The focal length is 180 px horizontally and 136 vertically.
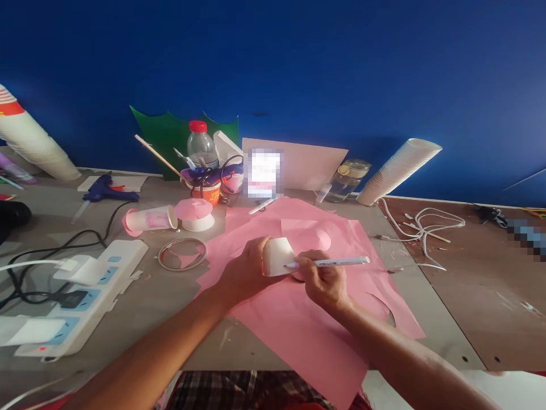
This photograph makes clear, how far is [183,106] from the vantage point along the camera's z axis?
369mm

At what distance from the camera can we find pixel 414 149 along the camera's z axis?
1.277 ft

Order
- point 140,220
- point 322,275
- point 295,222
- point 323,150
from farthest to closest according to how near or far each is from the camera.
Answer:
point 323,150 → point 295,222 → point 140,220 → point 322,275

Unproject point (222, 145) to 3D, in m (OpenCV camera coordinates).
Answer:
(-0.119, -0.186, 0.425)

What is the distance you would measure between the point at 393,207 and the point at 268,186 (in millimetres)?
405

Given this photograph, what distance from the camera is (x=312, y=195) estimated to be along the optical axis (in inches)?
22.26

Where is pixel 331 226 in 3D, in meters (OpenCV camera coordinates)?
(0.145, 0.070, 0.455)

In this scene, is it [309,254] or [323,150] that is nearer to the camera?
[309,254]

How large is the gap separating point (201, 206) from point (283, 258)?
0.205 meters

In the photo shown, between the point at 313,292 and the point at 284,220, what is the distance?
0.762 ft

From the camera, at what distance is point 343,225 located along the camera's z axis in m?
0.464

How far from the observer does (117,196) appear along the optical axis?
17.11 inches

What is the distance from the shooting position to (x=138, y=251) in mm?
323

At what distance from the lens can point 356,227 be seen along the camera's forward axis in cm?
46.5

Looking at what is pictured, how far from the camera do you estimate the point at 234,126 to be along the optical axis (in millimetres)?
393

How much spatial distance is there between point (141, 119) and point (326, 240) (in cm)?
53.3

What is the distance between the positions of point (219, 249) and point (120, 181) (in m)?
0.383

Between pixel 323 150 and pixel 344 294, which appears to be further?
pixel 323 150

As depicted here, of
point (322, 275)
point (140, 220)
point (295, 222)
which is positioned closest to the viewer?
point (322, 275)

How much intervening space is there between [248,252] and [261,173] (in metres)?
0.269

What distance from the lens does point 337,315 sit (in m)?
0.246

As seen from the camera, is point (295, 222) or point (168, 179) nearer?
point (295, 222)

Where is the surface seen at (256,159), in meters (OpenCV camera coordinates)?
(-0.042, -0.152, 0.460)
